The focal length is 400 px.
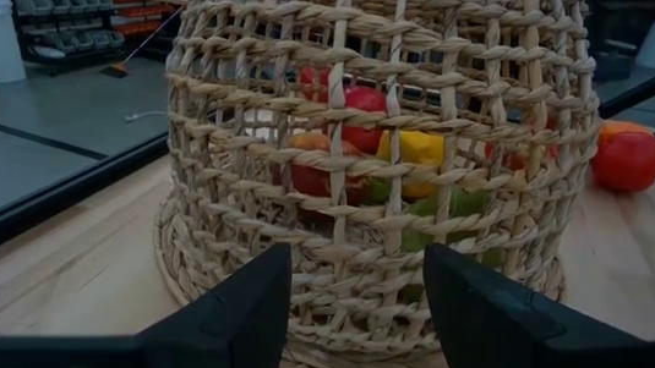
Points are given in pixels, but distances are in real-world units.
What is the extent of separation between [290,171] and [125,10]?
469.5cm

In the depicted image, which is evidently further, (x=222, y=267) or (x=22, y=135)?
(x=22, y=135)

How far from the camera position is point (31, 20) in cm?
351.0

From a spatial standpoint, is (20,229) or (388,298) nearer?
(388,298)

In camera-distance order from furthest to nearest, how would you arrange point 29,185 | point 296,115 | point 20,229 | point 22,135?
point 22,135
point 29,185
point 20,229
point 296,115

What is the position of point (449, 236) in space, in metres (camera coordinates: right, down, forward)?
(0.064, 0.028, 0.207)

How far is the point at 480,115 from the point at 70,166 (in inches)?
96.47

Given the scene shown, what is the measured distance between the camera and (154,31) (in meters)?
4.259

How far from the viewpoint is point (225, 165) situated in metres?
0.227

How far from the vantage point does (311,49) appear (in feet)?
0.629

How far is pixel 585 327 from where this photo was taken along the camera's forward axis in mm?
62

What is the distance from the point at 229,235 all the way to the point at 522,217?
0.165 meters

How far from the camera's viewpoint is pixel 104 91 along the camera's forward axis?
3.338 metres

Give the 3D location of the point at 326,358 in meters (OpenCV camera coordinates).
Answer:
(-0.001, 0.108, 0.240)

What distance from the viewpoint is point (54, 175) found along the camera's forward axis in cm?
205.3

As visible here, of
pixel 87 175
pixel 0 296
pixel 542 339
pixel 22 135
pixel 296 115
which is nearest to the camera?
pixel 542 339

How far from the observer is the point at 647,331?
0.986 feet

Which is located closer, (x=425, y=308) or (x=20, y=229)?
(x=425, y=308)

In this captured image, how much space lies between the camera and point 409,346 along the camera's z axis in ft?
0.734

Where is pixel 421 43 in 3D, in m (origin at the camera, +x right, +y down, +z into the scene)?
(0.045, -0.067, 0.192)

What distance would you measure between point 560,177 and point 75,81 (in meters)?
4.139

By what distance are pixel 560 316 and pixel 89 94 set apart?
12.408 ft

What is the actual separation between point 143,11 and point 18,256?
4.606 meters
